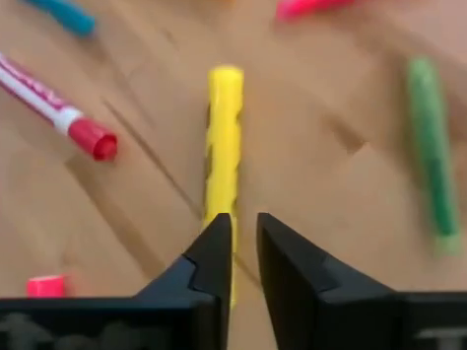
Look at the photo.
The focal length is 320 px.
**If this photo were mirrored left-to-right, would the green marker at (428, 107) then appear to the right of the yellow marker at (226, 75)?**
no

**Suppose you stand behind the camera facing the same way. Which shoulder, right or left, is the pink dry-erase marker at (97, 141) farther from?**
right

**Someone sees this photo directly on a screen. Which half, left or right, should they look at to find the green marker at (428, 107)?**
right

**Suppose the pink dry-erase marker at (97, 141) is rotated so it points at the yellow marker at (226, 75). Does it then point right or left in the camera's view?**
right

